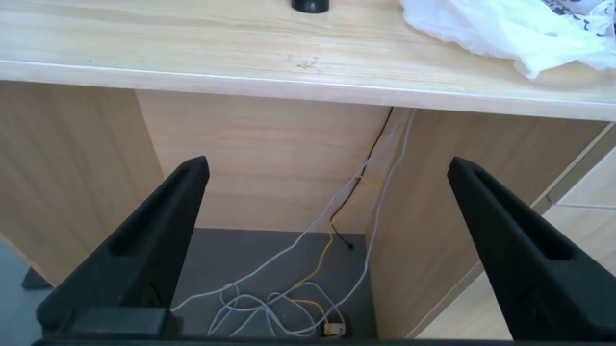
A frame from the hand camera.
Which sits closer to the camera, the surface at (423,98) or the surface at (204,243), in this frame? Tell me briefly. Closer: the surface at (423,98)
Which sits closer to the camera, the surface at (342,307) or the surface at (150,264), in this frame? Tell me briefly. Closer: the surface at (150,264)
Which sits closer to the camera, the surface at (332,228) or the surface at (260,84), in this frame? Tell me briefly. Closer: the surface at (260,84)
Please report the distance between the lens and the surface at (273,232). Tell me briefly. The camera is 126.5 cm from the surface at (273,232).
